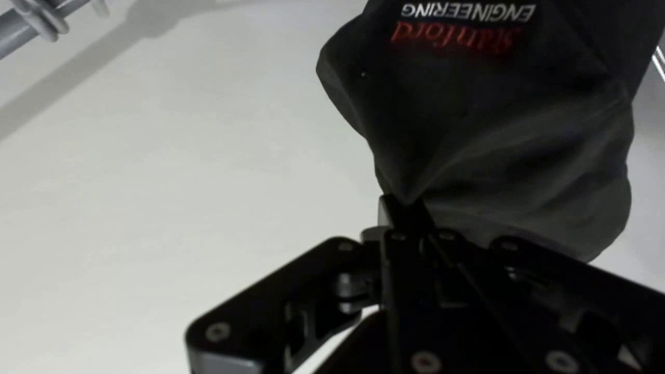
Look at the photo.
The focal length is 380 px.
For pixel 642,271 versus pixel 110,277, the deeper object is pixel 642,271.
From the camera's viewpoint, the farther of pixel 62,241 and pixel 349,138 is pixel 349,138.
Looking through the camera, pixel 374,211 is about 663 millimeters away.
The camera depth at pixel 308,92 is 635 millimeters.
